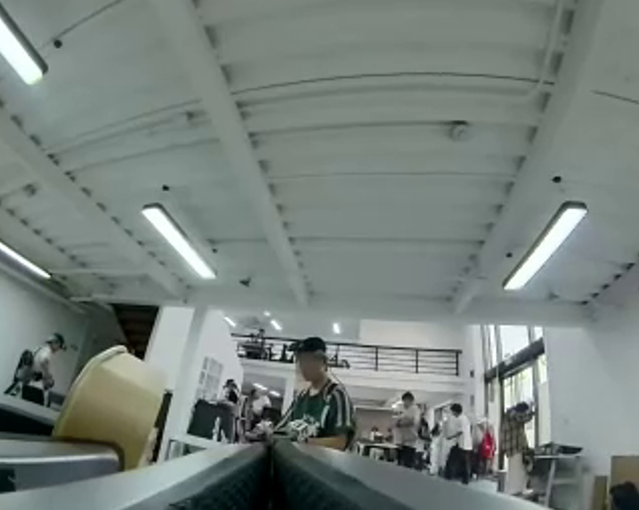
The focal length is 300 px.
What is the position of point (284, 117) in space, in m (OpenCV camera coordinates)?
(-0.226, -0.973, 2.057)

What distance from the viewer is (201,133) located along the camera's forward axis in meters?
2.187

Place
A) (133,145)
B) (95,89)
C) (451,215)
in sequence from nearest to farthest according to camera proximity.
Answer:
(95,89) < (133,145) < (451,215)

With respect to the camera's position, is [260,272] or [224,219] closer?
[224,219]

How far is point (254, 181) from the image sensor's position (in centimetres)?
241.2

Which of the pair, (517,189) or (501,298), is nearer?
(517,189)

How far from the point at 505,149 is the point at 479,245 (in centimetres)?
125.7

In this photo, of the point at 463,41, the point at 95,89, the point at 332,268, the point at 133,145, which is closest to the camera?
the point at 463,41

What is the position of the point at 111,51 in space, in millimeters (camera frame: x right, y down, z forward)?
(-1309, -1409, 1550)

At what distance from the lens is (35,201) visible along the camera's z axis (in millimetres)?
2881

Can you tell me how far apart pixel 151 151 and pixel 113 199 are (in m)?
1.032

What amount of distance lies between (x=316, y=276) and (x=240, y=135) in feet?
7.581

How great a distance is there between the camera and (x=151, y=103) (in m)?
1.931

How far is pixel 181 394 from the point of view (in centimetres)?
386.8

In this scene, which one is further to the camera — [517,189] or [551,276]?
[551,276]

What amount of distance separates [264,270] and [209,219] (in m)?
1.133

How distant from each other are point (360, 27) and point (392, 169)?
1110 mm

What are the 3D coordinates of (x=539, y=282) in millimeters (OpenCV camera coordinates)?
(2859, 289, 3589)

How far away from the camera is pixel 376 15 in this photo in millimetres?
1452

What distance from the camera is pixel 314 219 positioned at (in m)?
3.014

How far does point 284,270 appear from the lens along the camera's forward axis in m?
3.565

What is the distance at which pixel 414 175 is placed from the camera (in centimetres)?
243.1

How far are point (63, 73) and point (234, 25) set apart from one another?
1.378 metres
